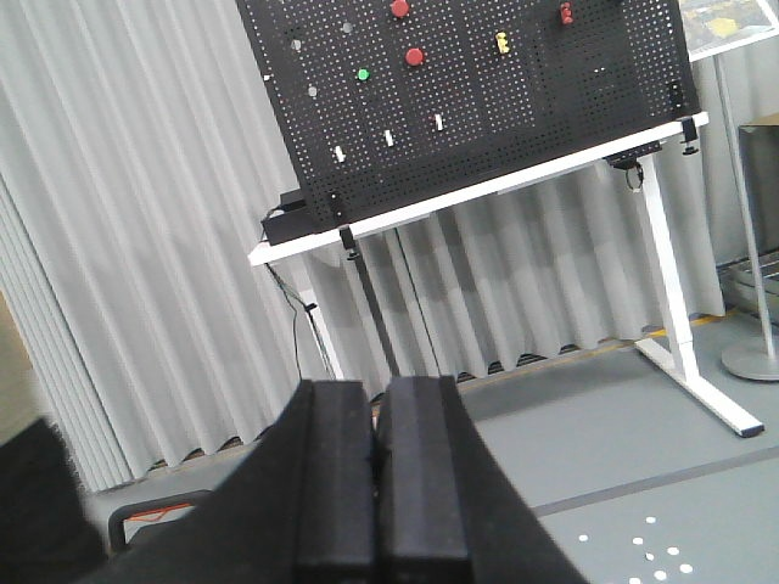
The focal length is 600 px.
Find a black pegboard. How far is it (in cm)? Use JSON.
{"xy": [548, 85], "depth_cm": 142.6}
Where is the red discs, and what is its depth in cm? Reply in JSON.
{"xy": [414, 57], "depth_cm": 139.8}
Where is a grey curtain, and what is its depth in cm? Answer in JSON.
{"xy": [147, 243], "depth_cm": 220.9}
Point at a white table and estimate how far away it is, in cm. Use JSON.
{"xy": [487, 187], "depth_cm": 144.2}
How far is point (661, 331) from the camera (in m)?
2.249
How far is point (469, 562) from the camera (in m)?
0.069
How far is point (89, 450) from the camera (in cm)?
226.4
